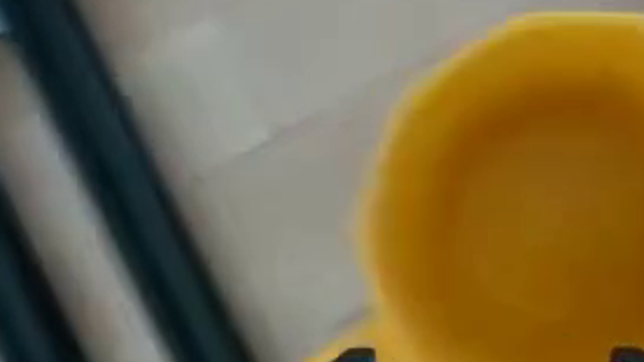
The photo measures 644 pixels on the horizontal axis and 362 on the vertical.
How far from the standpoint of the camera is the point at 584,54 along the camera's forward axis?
0.164 m

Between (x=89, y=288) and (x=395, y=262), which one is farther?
(x=89, y=288)

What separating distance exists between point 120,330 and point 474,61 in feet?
0.557

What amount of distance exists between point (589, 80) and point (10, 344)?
0.676 feet

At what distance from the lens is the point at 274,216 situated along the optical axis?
0.859 ft

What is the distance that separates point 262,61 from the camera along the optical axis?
26.4cm

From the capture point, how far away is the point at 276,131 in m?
0.262

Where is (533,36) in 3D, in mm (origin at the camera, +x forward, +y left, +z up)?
(157, -44, 30)

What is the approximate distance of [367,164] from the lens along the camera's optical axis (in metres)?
0.255

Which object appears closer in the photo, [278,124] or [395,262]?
[395,262]

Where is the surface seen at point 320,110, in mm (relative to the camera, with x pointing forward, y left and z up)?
(259, 0, 23)

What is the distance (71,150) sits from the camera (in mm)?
263

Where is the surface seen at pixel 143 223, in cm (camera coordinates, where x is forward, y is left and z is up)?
(26.3, 5.9, -1.5)

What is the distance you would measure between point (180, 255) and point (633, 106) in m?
0.152

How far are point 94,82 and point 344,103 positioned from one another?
84 mm

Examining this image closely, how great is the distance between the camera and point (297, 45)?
0.857ft

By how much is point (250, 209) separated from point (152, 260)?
37mm

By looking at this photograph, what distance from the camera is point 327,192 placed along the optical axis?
258mm

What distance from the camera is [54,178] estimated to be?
0.916 feet
